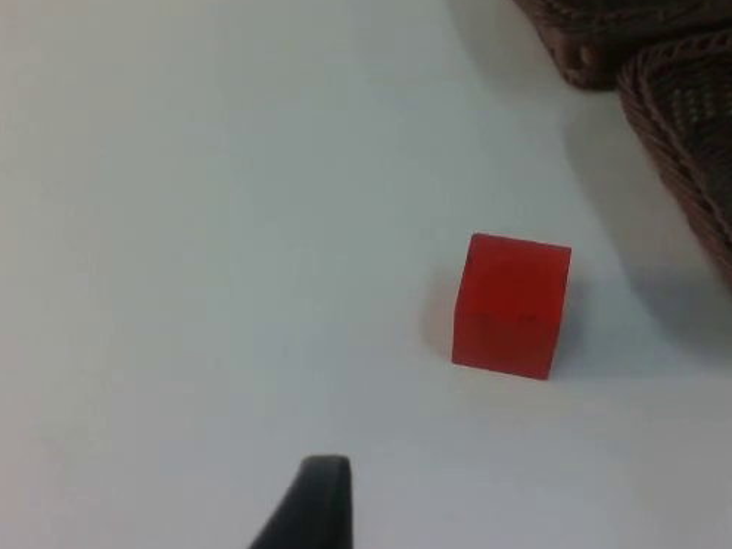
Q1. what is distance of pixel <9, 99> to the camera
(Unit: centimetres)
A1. 59.4

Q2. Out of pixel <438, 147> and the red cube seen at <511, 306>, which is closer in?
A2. red cube seen at <511, 306>

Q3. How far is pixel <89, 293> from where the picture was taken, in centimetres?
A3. 49.5

